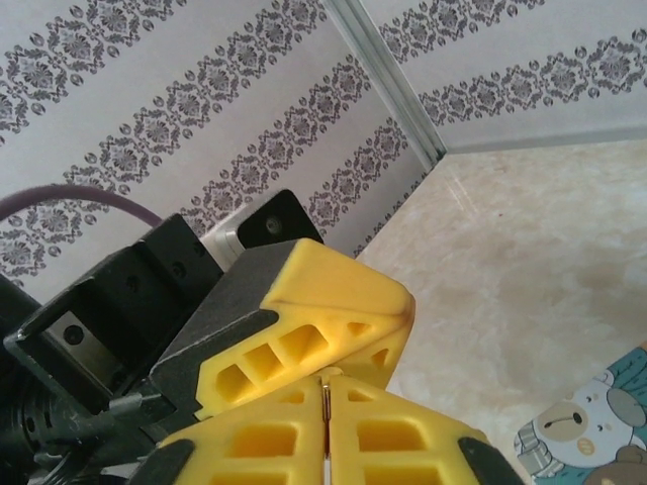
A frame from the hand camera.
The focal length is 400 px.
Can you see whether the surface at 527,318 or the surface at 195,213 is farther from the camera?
the surface at 195,213
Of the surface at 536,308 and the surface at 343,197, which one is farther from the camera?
the surface at 343,197
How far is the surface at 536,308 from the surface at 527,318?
approx. 1.4 cm
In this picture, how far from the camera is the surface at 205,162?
approx. 60.2 cm
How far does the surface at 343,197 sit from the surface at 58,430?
approx. 61.3 cm
